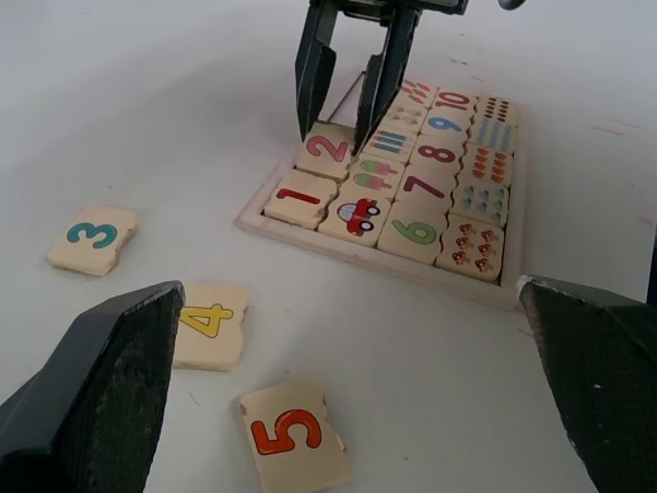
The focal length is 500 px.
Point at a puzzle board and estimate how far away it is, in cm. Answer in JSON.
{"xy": [409, 114], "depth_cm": 32.1}
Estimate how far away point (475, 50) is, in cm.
42.4
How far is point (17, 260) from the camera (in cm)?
20.7
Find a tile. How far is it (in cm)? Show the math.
Location: (299, 453)
Edge pixels: (277, 387), (311, 492)
Size in pixels = √((311 − 277)² + (492 − 387)²) = 110 px
Real size ≈ 3.5 cm
Distance from the camera = focal length × real size ÷ size in pixels = 500 × 3.5 ÷ 110 = 15.9 cm
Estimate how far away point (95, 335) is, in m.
0.070
